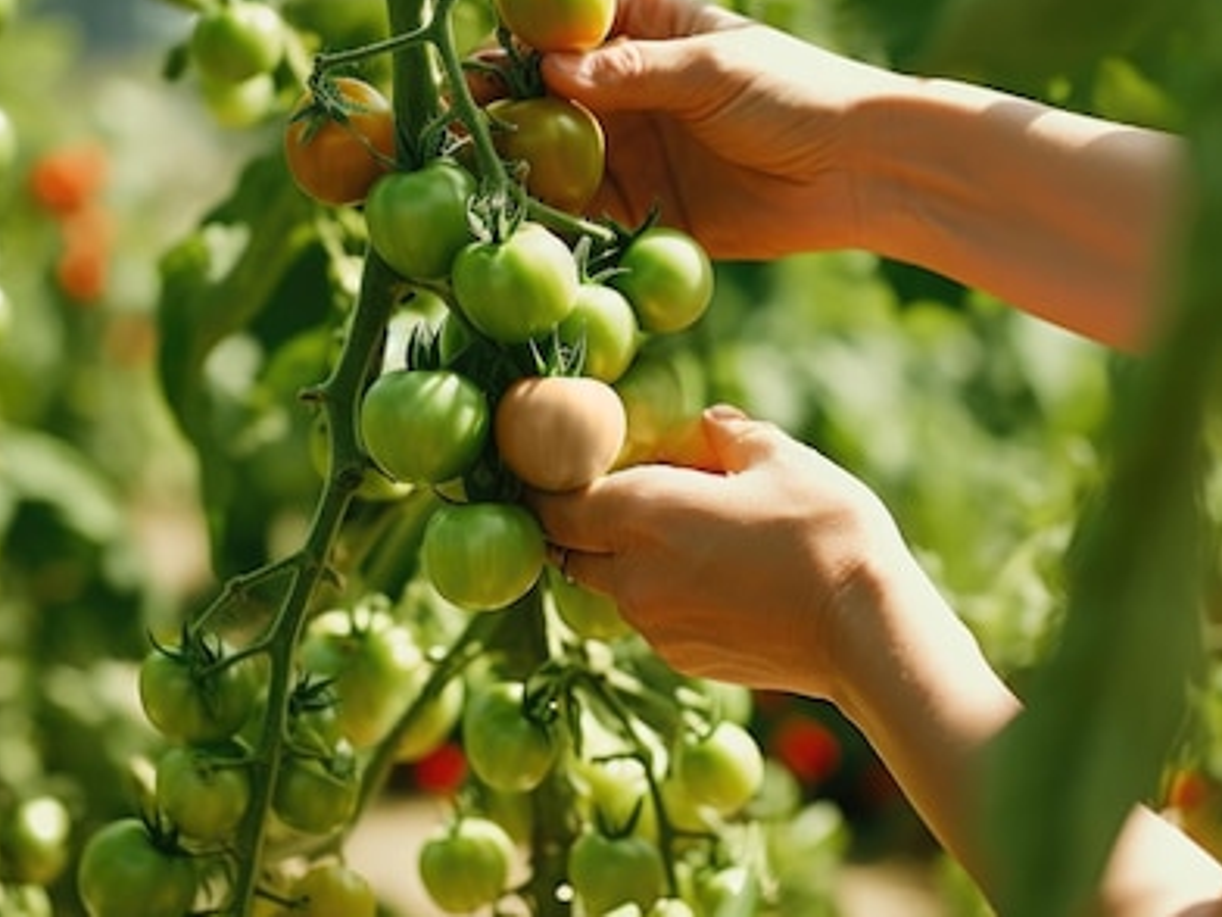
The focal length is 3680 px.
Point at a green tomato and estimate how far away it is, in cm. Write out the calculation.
Pixel: (366, 669)
Opposite edges: (338, 609), (388, 731)
Apparent size = sqrt((388 - 338)**2 + (731 - 609)**2) = 132 px
Real size ~ 5.8 cm
Depth = focal length * real size / apparent size = 3680 * 5.8 / 132 = 161.7 cm
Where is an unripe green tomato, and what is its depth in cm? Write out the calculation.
Pixel: (419, 219)
Opposite edges: (400, 272), (444, 160)
Apparent size = sqrt((444 - 400)**2 + (272 - 160)**2) = 120 px
Real size ~ 4.7 cm
Depth = focal length * real size / apparent size = 3680 * 4.7 / 120 = 144.1 cm
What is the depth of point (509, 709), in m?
1.564
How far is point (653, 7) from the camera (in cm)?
169.5
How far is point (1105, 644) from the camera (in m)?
1.005
